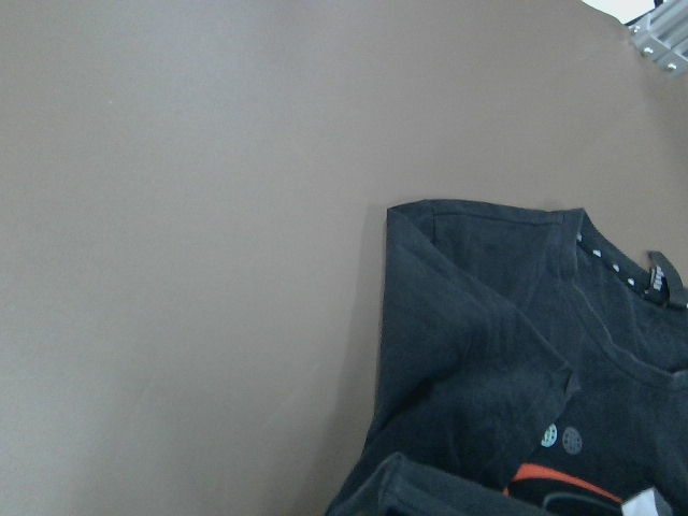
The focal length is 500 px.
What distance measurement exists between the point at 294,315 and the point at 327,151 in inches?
5.21

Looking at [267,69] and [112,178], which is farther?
[267,69]

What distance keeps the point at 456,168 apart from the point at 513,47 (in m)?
0.16

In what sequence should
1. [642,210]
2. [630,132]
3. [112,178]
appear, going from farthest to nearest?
1. [630,132]
2. [642,210]
3. [112,178]

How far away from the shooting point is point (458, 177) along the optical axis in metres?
0.39

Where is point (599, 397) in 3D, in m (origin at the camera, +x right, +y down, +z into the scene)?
(0.171, 0.092, 0.336)

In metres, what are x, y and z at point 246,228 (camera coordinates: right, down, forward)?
(-0.062, -0.021, 0.318)

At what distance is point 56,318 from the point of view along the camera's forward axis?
0.25 meters

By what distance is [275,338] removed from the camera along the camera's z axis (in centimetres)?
28.8

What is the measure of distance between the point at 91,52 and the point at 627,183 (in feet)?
1.45

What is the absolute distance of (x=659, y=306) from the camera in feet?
1.33

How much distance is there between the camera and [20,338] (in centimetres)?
24.5

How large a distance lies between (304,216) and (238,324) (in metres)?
0.09

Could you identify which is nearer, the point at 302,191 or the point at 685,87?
the point at 302,191

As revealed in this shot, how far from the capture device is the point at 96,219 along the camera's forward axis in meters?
0.28

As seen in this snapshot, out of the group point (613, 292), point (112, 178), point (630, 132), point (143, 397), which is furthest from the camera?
point (630, 132)

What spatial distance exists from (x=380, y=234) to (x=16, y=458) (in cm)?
23.8

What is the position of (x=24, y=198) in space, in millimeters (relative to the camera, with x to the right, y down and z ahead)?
(-173, -34, 270)

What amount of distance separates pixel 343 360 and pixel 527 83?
0.32m

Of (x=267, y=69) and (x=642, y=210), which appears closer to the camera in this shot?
(x=267, y=69)

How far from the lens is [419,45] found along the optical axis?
1.391 ft

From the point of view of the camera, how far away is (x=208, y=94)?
344 millimetres

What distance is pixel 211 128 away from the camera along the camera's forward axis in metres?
0.34
